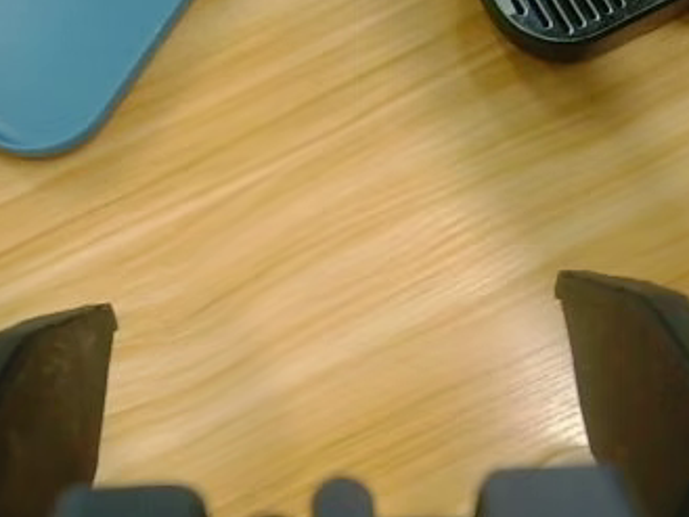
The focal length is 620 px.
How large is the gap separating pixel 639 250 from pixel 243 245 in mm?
167

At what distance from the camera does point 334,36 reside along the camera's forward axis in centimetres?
29.0

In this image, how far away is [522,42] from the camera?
27.5 centimetres

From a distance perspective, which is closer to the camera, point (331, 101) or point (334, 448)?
point (334, 448)

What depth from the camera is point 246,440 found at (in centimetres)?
24.7

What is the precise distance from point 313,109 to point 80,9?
0.370 feet

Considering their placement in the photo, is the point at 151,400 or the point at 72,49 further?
the point at 72,49

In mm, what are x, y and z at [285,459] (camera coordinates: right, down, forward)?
(-24, 82, 245)

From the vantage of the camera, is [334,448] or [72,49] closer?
[334,448]

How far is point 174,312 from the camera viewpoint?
260 mm

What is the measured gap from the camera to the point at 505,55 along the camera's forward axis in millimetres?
287

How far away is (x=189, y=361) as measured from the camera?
25.5cm

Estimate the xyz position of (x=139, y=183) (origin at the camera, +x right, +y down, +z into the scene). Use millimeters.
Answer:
(-88, -32, 274)

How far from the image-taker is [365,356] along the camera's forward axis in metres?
0.255

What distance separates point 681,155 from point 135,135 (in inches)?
9.23

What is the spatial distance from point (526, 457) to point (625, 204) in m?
0.115

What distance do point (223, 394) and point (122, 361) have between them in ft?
0.147

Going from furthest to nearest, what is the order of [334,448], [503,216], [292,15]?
[292,15] → [503,216] → [334,448]

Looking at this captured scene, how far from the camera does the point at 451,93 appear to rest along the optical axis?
0.283m

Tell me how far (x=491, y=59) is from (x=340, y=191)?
0.288 ft

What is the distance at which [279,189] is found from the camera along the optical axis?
0.273 m

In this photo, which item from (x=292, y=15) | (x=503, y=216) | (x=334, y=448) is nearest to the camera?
(x=334, y=448)

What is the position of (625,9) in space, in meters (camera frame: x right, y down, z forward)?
(0.112, -0.098, 0.267)
